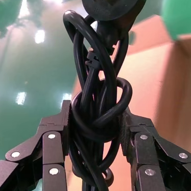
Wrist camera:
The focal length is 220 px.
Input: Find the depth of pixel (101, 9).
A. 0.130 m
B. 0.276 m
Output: A
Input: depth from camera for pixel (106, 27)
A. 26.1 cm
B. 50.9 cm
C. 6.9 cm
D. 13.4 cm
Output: D
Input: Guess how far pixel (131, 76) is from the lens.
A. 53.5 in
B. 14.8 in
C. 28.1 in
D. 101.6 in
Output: B
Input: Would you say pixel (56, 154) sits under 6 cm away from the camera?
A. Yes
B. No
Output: B
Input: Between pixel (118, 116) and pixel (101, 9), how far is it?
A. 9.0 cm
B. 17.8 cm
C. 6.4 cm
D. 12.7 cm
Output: C
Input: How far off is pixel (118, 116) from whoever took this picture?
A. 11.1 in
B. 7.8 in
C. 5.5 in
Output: C
